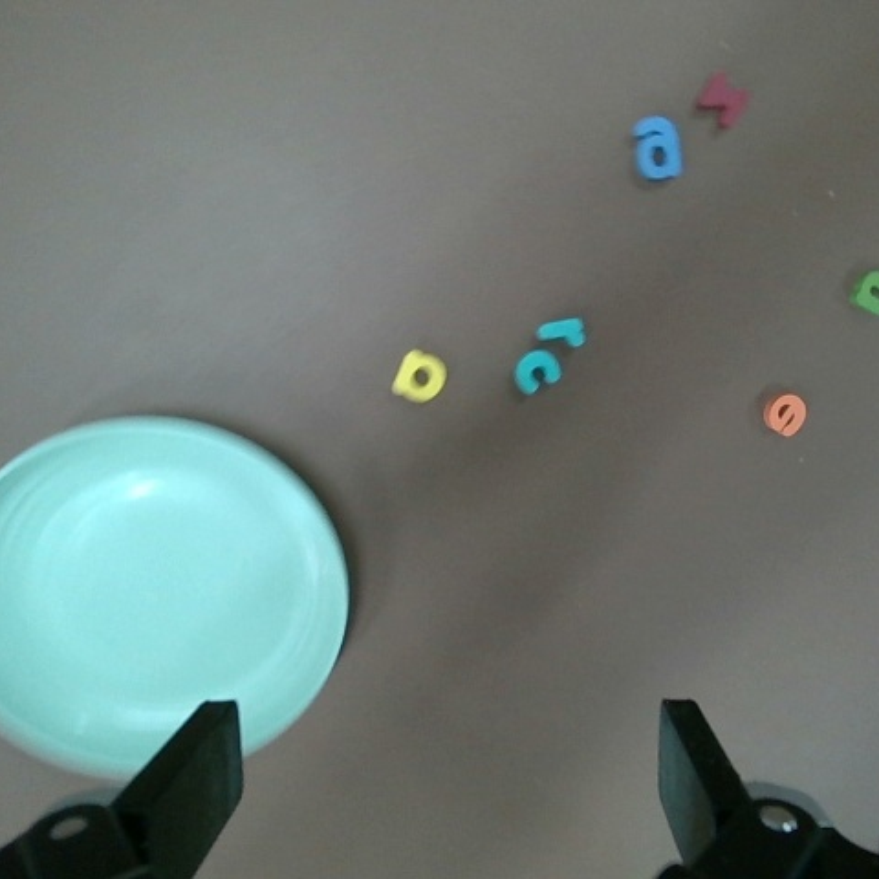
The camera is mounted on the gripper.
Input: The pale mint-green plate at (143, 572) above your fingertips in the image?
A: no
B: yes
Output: B
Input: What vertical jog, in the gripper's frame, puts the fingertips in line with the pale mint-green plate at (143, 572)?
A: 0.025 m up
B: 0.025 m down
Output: B
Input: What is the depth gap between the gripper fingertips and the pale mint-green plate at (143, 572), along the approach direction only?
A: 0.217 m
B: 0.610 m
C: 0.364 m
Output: A
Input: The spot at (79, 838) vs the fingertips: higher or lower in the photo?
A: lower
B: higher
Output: A
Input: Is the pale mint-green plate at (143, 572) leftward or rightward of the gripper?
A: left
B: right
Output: A
